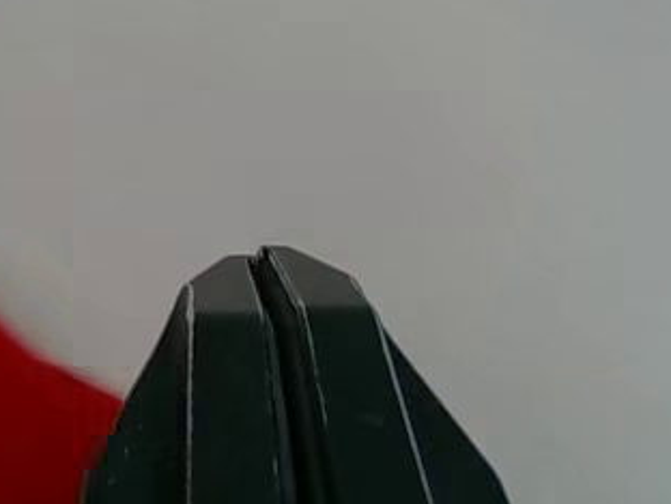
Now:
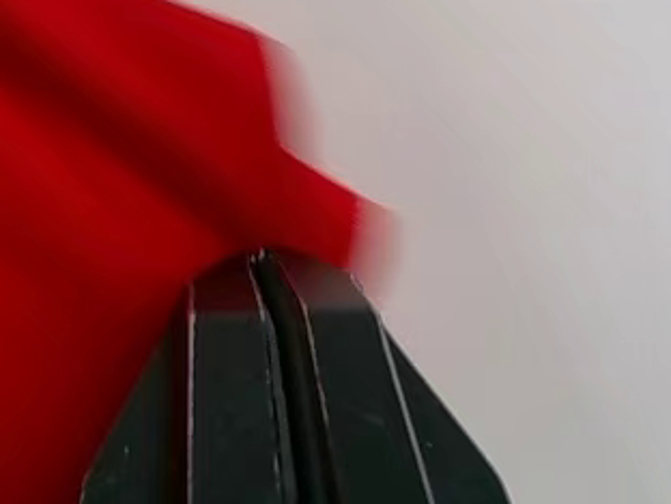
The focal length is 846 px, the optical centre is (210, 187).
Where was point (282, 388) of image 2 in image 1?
on the gripper
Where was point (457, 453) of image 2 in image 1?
on the gripper
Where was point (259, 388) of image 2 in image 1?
on the gripper
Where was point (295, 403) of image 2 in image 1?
on the gripper
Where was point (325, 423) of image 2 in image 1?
on the gripper
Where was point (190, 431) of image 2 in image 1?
on the gripper
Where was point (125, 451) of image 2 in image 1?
on the gripper
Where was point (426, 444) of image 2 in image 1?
on the gripper
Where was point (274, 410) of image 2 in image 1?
on the gripper
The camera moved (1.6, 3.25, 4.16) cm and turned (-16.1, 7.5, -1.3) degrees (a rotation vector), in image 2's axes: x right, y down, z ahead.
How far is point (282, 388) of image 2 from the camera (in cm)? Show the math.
Match in image 1: it moves with the camera, so can't triangulate
Depth by eye ~ 6.7 cm
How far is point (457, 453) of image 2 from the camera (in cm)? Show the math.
Match in image 1: it moves with the camera, so can't triangulate
Depth by eye ~ 6.2 cm
